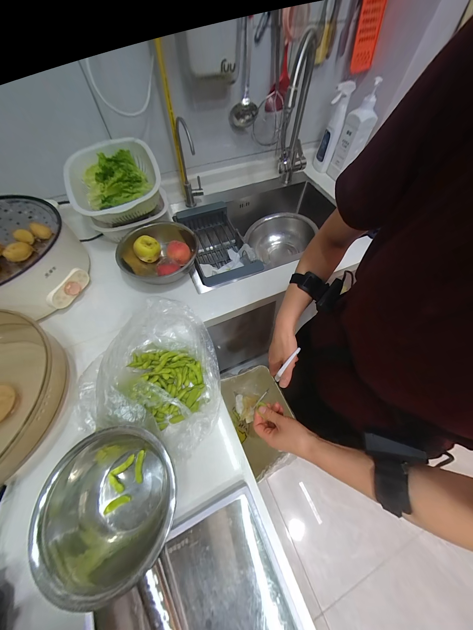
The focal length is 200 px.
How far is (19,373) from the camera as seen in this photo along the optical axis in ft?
1.52

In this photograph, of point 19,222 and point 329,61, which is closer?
point 19,222

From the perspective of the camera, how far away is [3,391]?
0.43 metres

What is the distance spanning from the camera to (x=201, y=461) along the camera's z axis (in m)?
0.40

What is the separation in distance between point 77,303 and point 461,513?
0.81 metres

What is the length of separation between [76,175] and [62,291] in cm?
31.2

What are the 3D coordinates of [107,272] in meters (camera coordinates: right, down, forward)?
(-0.391, -0.130, 0.619)

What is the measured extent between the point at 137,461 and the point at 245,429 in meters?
0.37

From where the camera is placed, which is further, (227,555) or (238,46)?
(238,46)

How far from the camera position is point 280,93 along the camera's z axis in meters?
0.67

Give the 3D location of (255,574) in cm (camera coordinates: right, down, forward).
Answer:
(3.0, 39.8, 31.2)

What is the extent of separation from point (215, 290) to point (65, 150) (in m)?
0.92

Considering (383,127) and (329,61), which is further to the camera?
(329,61)

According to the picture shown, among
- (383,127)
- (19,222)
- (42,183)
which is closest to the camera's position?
(383,127)

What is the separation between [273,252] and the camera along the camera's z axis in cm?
94.3

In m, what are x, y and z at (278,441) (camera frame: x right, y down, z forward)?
(0.075, 0.223, 0.360)

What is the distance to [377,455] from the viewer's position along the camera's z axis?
280 millimetres

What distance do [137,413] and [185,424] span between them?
0.11 metres

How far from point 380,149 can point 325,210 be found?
70.3 centimetres

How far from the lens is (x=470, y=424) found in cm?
19.2

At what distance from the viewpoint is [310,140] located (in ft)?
2.91

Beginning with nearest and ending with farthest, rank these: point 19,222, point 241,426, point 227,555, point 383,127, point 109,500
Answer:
point 383,127 < point 227,555 < point 109,500 < point 19,222 < point 241,426

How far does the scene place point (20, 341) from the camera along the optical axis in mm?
465
